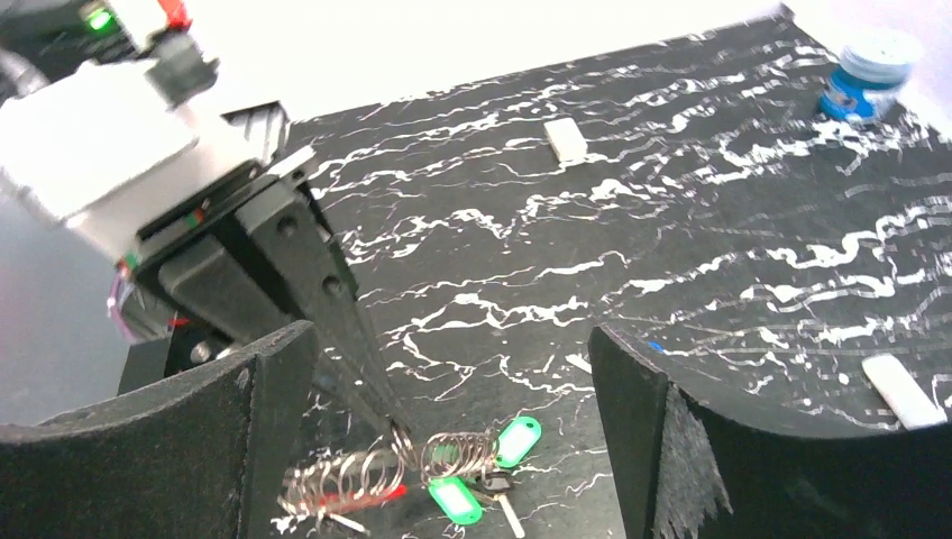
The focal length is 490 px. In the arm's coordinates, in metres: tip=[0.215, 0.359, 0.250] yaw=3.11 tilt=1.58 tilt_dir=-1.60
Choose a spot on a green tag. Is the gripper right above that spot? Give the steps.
Green tag: at (520, 435)
Going straight down, the gripper lands at: (504, 525)
Gap right in the picture ≈ 0.014 m
Gap up in the picture ≈ 0.052 m
Picture right, in the arm's axes = (cos(yaw), sin(yaw)) = (cos(3.11), sin(3.11)) = (-1.000, 0.032)
Picture up, in the arm's axes = (-sin(yaw), cos(yaw)) = (-0.032, -1.000)
Move = gap right · picture right + gap up · picture up = 0.014 · (-1.000, 0.032) + 0.052 · (-0.032, -1.000) = (-0.016, -0.052) m
Goal = tip + move = (0.215, 0.359) + (-0.016, -0.052) = (0.199, 0.307) m
Distance to move = √((-0.016)² + (-0.052)²) = 0.054 m
Lined up (within 0.02 m)? 0.054 ≥ 0.02, so no
